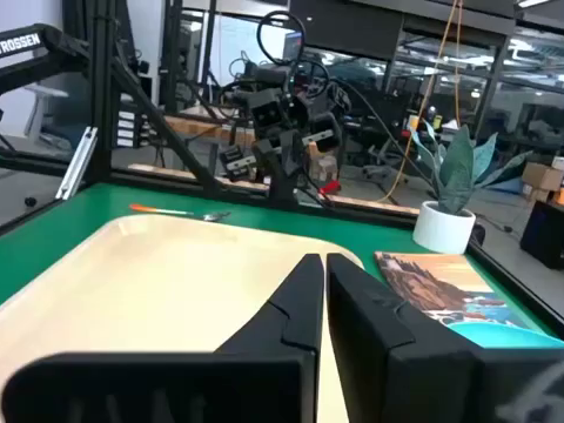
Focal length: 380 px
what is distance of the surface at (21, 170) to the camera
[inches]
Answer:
28.8 inches
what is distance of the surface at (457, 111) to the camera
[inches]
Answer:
176.2 inches
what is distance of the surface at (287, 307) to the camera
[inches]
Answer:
2.9 inches
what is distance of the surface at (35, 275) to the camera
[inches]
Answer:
16.3 inches
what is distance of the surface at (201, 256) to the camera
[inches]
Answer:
20.0 inches
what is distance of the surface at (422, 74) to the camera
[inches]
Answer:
179.2 inches
